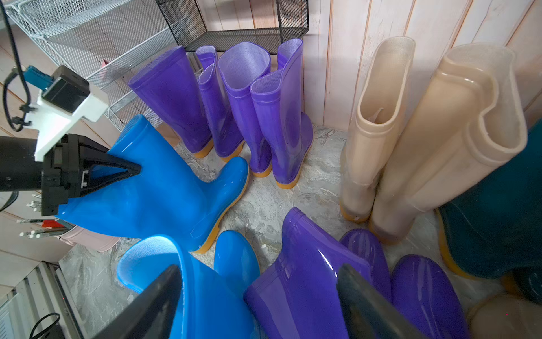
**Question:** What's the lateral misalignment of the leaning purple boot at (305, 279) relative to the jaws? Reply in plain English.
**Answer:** It's 5.8 centimetres right.

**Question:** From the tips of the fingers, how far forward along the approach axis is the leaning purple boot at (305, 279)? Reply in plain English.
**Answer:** Estimated 10.1 centimetres.

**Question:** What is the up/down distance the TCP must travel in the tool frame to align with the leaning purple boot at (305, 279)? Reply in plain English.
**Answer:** About 14.8 centimetres down.

